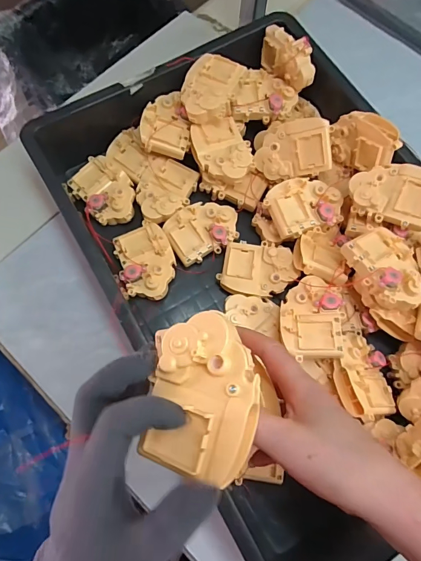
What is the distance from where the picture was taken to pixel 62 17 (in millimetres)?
854

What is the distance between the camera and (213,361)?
22.6cm

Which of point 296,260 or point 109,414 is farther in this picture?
point 296,260

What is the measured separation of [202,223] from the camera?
495 mm

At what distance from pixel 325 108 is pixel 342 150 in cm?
10.3

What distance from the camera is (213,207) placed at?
1.633ft

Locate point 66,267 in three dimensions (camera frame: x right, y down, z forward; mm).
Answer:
(-193, -17, 496)

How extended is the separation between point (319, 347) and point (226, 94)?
34.1 centimetres

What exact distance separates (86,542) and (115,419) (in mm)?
63

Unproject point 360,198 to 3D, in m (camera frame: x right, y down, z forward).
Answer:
(0.182, -0.099, 0.446)

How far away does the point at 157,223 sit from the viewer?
0.494 meters

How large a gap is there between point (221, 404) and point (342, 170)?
0.420 m

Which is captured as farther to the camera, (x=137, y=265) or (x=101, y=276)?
(x=137, y=265)

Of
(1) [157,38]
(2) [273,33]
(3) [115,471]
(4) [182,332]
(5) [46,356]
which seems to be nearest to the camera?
(3) [115,471]

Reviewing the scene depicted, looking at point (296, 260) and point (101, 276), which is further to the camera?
point (296, 260)

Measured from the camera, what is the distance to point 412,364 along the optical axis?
1.429ft

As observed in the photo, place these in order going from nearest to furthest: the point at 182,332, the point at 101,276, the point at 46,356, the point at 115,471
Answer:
the point at 115,471 → the point at 182,332 → the point at 101,276 → the point at 46,356

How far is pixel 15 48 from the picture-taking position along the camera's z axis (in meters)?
0.806

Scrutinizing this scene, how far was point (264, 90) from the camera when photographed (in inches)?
20.57

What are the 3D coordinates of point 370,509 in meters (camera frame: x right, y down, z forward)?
(0.089, 0.128, 0.206)

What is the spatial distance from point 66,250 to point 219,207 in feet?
0.708

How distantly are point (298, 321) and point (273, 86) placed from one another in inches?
13.31

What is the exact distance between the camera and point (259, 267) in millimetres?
481
